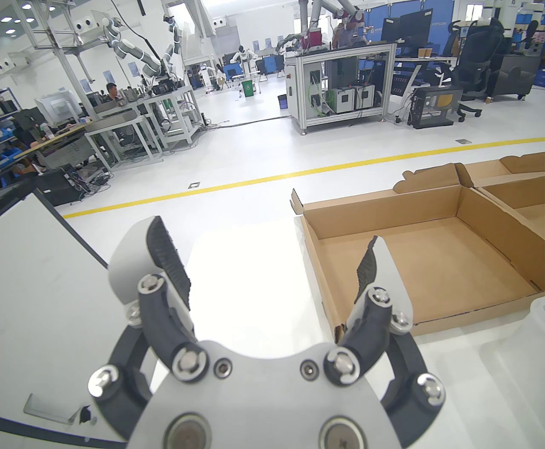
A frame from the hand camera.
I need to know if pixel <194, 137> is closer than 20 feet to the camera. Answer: yes
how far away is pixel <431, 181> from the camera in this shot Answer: 1.5 feet
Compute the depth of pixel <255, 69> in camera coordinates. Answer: 18.5 feet
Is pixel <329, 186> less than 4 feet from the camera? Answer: no
